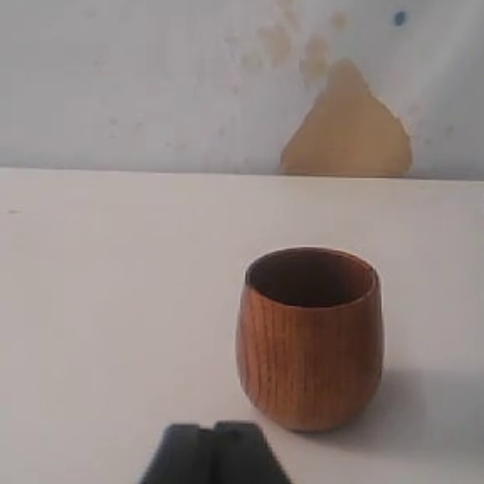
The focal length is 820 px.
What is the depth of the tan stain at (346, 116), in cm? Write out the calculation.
True size ≈ 9.8 cm
Edges: (346, 59), (346, 175)
Size in pixels = 175 - 59 = 116 px
Distance from the camera = focal length · true size / size in pixels = 820 · 9.8 / 116 = 69.3 cm
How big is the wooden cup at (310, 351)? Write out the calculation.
True size ≈ 9.8 cm
Edges: (310, 247), (310, 431)
Size in pixels = 431 - 247 = 184 px
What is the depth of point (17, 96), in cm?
70.8
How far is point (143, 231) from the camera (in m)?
0.630
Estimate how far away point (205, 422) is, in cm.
43.0
